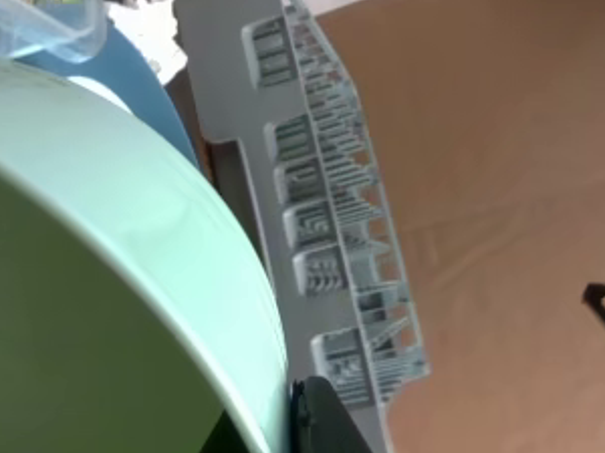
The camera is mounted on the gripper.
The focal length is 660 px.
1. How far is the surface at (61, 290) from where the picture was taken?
12.3cm.
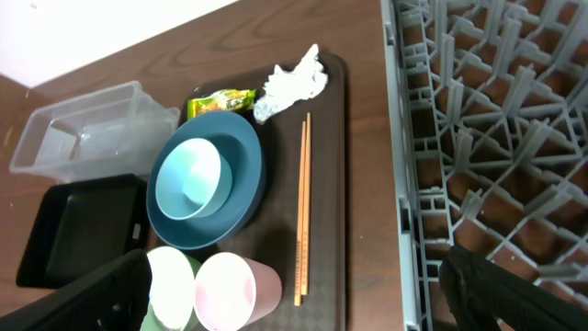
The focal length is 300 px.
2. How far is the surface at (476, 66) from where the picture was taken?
34.6cm.
